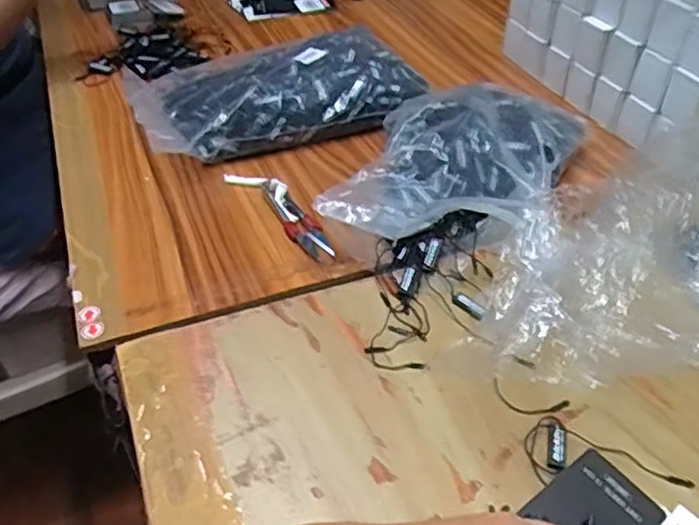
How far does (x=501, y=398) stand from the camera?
389mm

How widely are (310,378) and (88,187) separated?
291 mm

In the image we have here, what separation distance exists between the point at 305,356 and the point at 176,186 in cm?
23.3

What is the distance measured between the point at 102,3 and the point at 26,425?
2.891ft

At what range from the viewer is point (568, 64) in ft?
2.147

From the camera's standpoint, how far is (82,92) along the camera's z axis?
2.260 ft

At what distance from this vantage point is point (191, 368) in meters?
0.395

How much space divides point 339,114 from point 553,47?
24.1 cm

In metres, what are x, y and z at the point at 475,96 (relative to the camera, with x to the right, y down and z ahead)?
(0.108, -0.143, 0.561)

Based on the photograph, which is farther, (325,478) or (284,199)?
(284,199)

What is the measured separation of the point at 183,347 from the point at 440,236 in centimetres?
19.9

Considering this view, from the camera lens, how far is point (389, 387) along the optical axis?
39.1cm

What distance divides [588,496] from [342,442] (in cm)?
13.3

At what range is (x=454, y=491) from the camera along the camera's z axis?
0.344 m

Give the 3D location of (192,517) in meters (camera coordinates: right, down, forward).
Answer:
(-0.079, 0.129, 0.330)

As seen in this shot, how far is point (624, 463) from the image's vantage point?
35.8 cm

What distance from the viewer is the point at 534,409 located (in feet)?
1.253

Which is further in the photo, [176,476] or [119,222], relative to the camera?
[119,222]

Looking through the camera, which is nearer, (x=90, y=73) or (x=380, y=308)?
(x=380, y=308)

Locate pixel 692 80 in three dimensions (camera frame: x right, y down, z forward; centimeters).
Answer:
(27.8, -14.8, 52.7)

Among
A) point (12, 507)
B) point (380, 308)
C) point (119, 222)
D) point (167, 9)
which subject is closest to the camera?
point (380, 308)

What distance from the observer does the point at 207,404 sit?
14.79 inches

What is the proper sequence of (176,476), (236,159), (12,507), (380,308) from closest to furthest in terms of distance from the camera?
(176,476) < (380,308) < (236,159) < (12,507)
